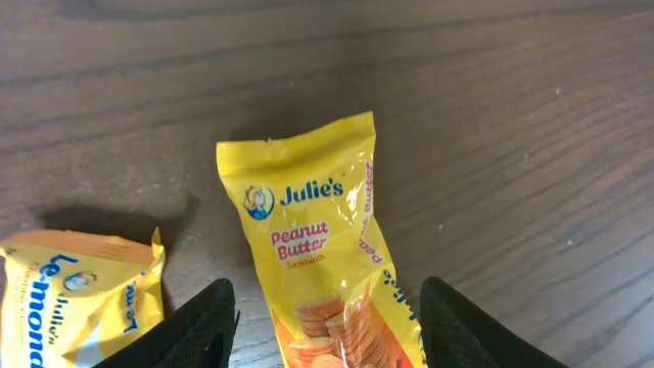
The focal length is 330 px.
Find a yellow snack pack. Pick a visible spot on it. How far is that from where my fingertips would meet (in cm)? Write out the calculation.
Where the fingertips would meet: at (323, 304), depth ≈ 9.5 cm
Yellow snack pack: at (296, 179), depth ≈ 12.4 cm
Ahead = object depth − fingertip depth = 12.4 − 9.5 = 2.9 cm
Right of the fingertips ≈ -1.0 cm
Down from the fingertips ≈ -3.6 cm
Straight-line distance = √(ahead² + right² + down²) = √(2.9² + (-1.0)² + (-3.6)²) = 4.7 cm
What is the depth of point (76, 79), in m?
0.144
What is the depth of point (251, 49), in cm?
15.2
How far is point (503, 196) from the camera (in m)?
0.155
